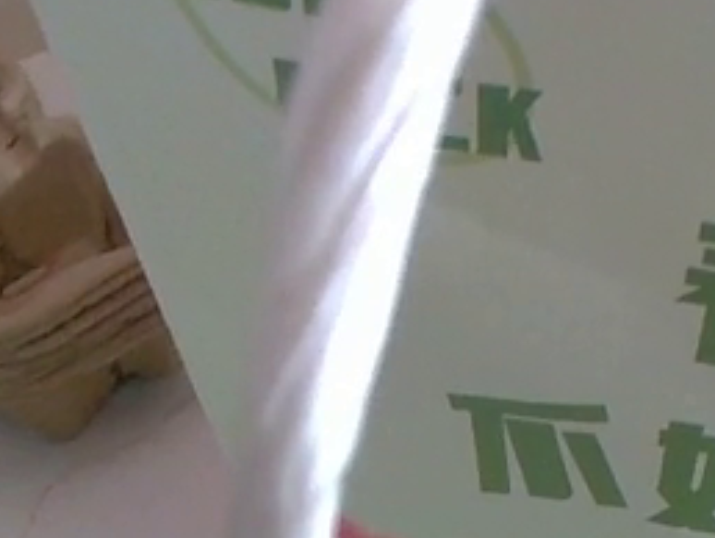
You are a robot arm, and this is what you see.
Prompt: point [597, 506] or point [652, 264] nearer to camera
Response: Point [652, 264], I think.

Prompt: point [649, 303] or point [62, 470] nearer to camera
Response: Point [649, 303], I think.

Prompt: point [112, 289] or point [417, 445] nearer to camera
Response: Point [417, 445], I think.

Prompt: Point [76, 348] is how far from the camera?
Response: Maybe 14.1 inches.

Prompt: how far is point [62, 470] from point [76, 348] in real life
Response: Around 2.2 inches, point to point.

